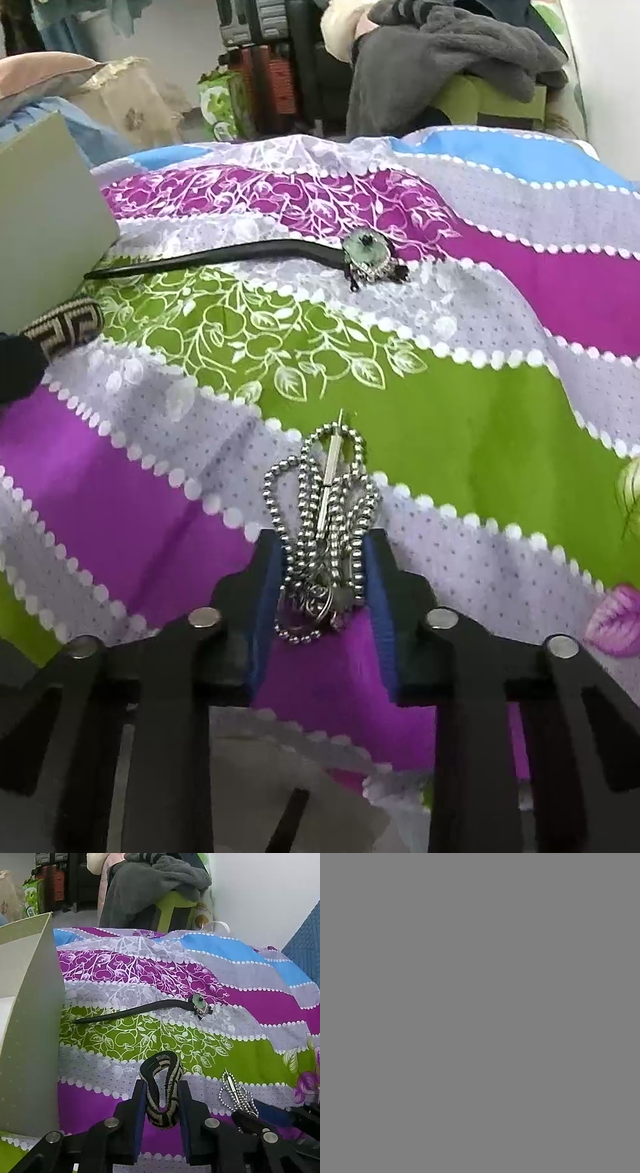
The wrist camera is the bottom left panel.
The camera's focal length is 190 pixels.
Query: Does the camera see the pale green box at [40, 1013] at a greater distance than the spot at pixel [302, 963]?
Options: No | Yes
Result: No
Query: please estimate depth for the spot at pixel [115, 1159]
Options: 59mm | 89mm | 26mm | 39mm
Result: 59mm
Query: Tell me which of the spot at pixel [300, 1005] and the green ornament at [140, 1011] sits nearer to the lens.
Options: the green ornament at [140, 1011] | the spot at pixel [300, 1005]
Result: the green ornament at [140, 1011]
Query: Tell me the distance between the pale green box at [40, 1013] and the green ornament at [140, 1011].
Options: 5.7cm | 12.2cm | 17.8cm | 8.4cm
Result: 12.2cm
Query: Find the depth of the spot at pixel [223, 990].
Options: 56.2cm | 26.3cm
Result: 26.3cm
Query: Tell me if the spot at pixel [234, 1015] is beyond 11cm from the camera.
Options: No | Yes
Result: Yes
